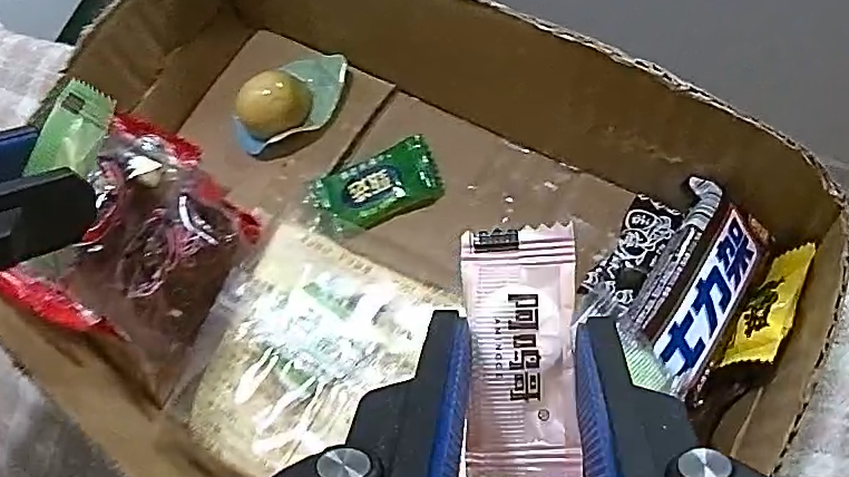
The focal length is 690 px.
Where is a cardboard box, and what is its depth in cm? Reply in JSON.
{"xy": [543, 123], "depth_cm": 23.2}
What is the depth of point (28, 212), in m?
0.123
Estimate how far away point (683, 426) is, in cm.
8.8
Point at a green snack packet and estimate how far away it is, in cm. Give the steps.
Location: (400, 177)
Opposite edges: (322, 215), (435, 162)
Apparent size = sqrt((435 - 322)**2 + (215 - 162)**2) = 125 px
Actual size ~ 4.5 cm
Depth = focal length * actual size / apparent size = 690 * 4.5 / 125 = 24.8 cm
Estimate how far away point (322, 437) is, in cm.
17.3
